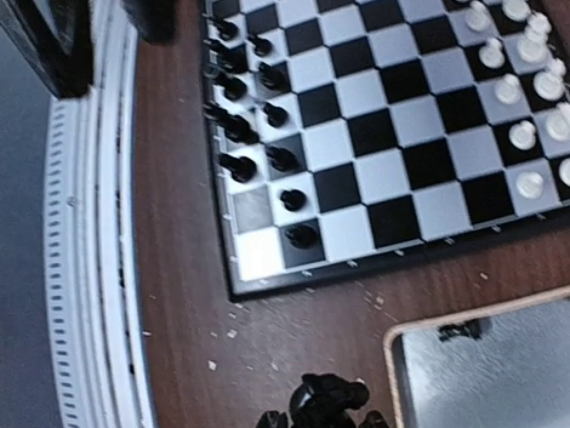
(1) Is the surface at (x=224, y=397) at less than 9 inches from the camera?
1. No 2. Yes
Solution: 1
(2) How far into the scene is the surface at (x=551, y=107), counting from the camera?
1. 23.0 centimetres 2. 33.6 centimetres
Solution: 1
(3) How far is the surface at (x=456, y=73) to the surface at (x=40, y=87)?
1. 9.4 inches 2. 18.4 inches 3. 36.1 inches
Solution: 2
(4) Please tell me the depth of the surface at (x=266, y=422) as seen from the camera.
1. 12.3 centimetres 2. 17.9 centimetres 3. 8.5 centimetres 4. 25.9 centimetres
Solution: 3
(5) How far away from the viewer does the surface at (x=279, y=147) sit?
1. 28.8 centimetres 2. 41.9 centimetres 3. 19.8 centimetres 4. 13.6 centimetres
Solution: 1
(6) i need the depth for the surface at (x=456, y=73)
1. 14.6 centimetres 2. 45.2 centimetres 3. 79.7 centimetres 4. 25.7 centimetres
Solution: 4
